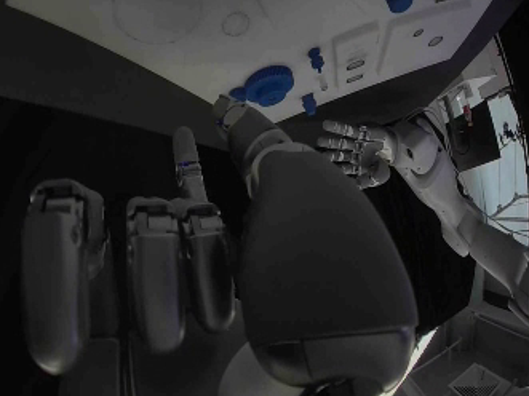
Quick check: width of the blue gear at [266, 88] (meters)? A rough figure will do.
roughly 0.06 m

